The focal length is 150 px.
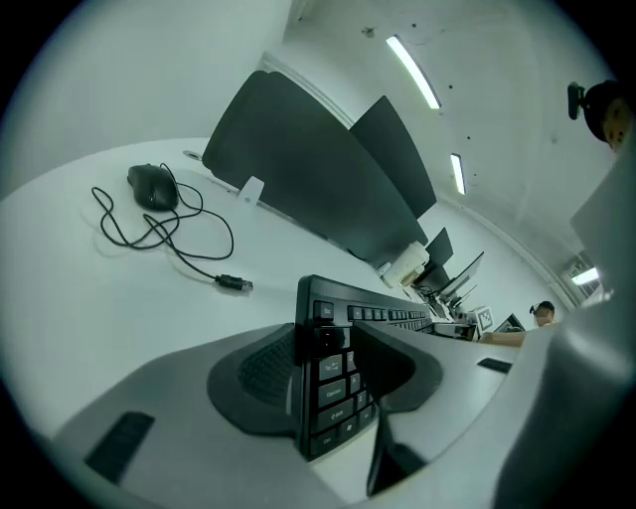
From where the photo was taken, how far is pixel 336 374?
91mm

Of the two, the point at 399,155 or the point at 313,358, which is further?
the point at 399,155

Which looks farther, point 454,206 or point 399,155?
point 454,206

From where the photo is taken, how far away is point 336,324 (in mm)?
104

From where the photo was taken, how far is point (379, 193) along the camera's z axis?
1.282ft

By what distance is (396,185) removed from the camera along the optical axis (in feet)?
1.77

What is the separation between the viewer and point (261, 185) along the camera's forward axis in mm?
298

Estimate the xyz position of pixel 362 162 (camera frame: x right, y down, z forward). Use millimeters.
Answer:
(101, -211, 323)

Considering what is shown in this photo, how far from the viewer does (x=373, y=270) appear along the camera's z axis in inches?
22.54

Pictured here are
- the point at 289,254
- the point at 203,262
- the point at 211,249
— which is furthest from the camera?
the point at 289,254

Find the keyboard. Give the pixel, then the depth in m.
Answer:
(379, 316), 0.125 m

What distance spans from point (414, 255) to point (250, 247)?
1.679 feet

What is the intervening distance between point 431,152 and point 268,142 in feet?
14.41

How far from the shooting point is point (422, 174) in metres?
0.53

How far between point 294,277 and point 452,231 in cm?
474.8

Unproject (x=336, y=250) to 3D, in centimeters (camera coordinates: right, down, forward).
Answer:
(5.1, -0.2, 46.4)

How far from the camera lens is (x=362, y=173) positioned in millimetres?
341

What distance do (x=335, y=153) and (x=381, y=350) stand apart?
1.156 ft
